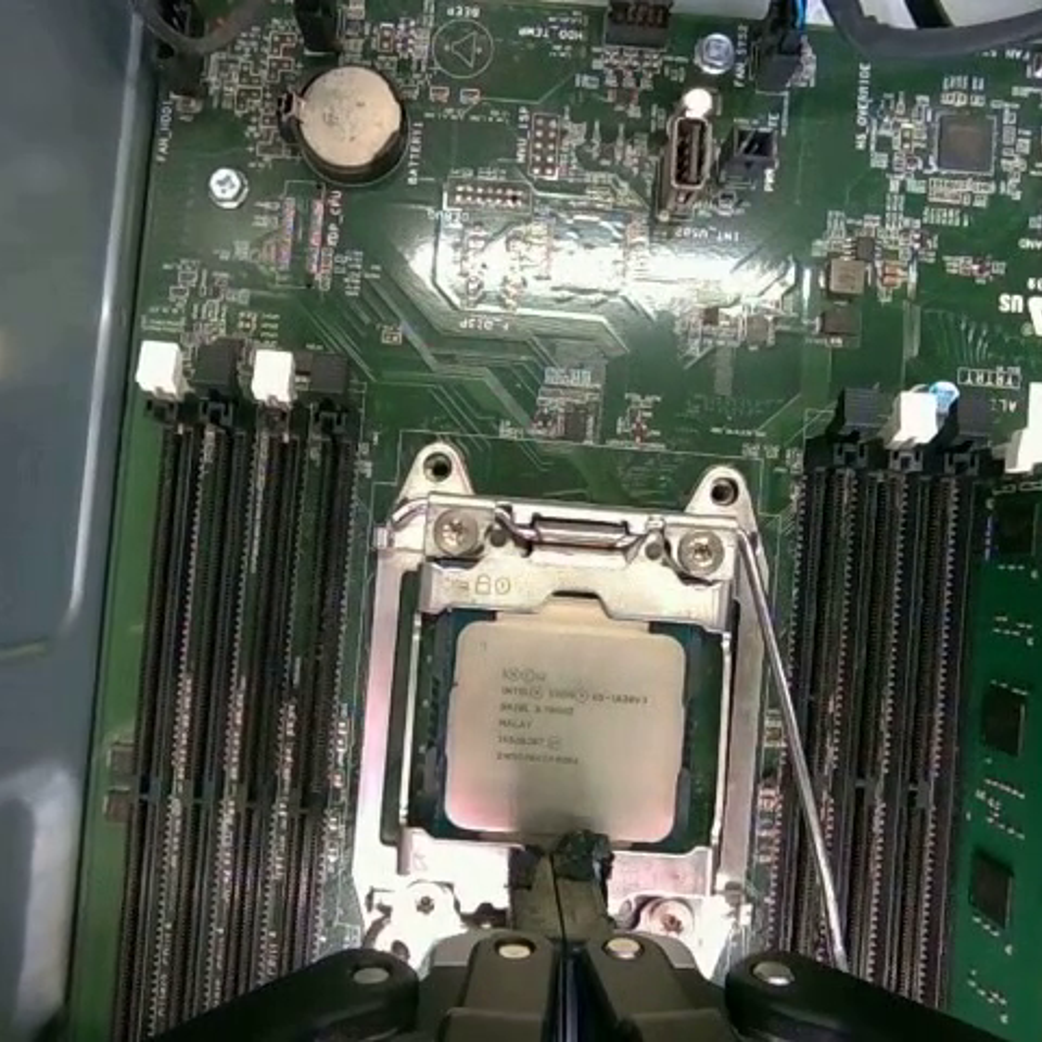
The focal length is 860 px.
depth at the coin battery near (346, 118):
17 centimetres
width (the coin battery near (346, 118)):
2 centimetres
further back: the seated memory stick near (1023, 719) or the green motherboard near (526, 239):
the green motherboard
